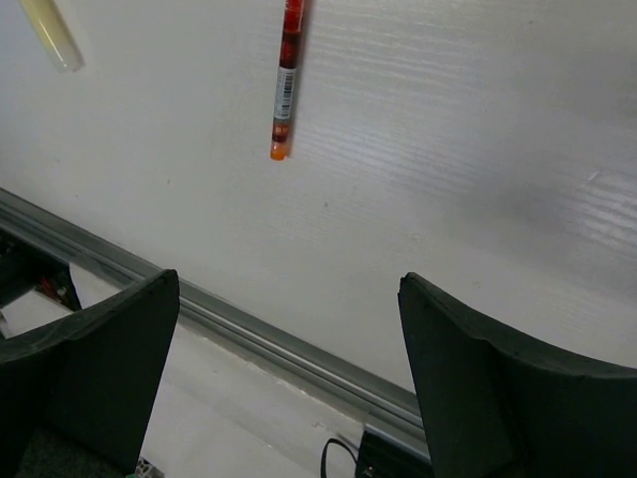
**Question:** what sideways move puts the gripper in line with the pale yellow marker at (57,42)? I need it in millimetres. Return JSON. Positive means right.
**Answer:** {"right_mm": -184}

**Question:** Suppose you drive the end effector forward by 280 mm. Would you still come up short of the red pen at (286,87)? Return JSON.
**Answer:** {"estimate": false}

**Question:** How far away from the viewer does the pale yellow marker at (57,42) sit? I need it in millimetres. Return JSON.
**Answer:** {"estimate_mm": 316}

**Question:** how far left or right do the fingers have to go to be in line with the red pen at (286,87)
I need it in millimetres. Return JSON. Positive means right.
**Answer:** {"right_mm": -5}

